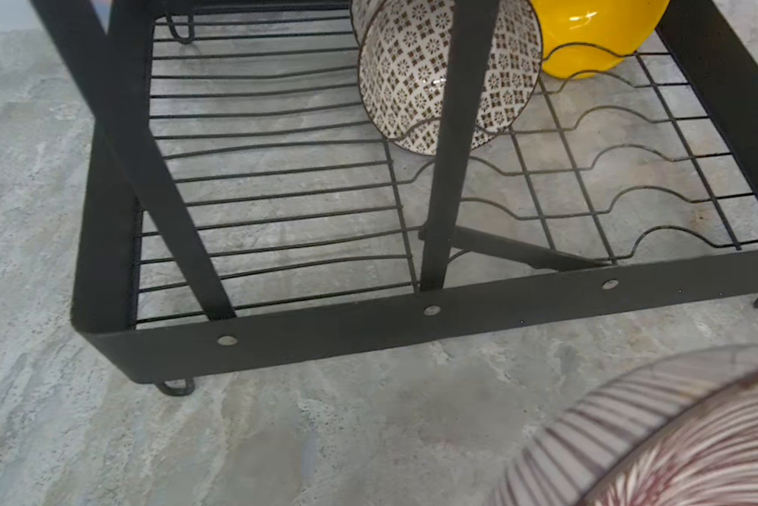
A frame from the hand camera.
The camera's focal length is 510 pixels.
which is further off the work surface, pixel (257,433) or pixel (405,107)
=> pixel (405,107)
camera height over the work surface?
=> 278 mm
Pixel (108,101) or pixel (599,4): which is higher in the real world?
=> pixel (108,101)
